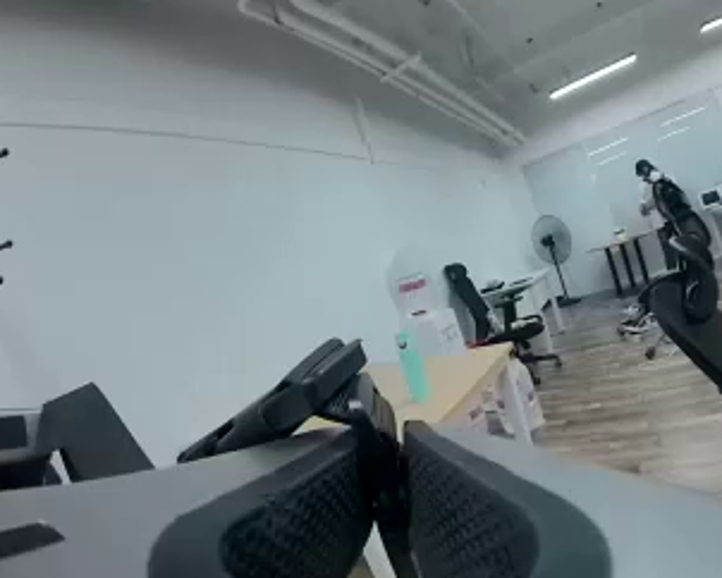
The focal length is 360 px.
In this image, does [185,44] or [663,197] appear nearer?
[185,44]

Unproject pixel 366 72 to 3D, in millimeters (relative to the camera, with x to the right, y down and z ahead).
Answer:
(39, -2222, 3342)

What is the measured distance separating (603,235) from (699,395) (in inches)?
138.99

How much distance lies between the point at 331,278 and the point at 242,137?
3.466 feet

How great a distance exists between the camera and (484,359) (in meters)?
1.507

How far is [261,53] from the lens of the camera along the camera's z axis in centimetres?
234.2

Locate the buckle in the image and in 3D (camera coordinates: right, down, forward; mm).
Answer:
(304,395), at (-16, 31, 104)

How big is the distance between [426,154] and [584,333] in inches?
110.24

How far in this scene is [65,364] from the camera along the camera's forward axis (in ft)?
3.934

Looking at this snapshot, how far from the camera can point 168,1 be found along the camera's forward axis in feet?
5.969

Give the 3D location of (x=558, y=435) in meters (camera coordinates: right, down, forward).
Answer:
(1.321, 1.035, 2.229)

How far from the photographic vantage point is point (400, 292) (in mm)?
2744

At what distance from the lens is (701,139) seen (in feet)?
11.632

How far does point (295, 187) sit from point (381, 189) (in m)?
0.938

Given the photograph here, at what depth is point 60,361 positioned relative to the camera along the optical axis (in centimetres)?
118.6

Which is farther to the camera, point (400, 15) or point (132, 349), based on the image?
point (400, 15)

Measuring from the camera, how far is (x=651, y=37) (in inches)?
140.56

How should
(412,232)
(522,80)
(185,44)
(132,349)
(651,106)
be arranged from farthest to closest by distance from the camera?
1. (522,80)
2. (651,106)
3. (412,232)
4. (185,44)
5. (132,349)
